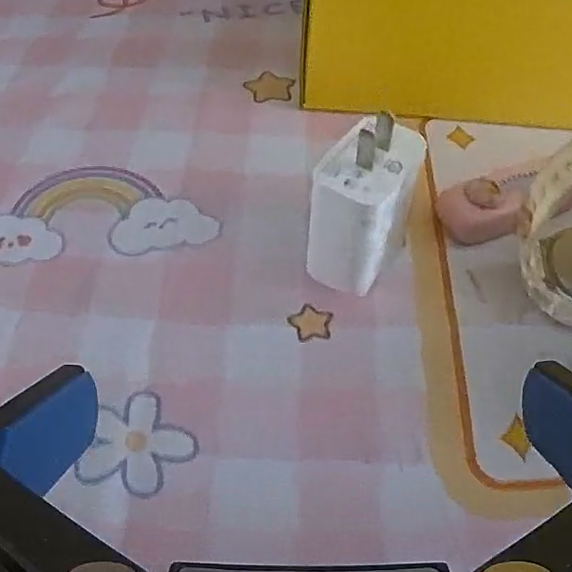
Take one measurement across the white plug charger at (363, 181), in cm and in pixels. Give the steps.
True size ≈ 6.7 cm
Endpoints: (330, 288), (385, 114)
Size in pixels = sqrt((385 - 330)^2 + (288 - 114)^2) = 182 px
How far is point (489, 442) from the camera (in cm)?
21.9
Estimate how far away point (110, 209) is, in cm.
28.4
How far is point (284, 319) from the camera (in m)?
0.252
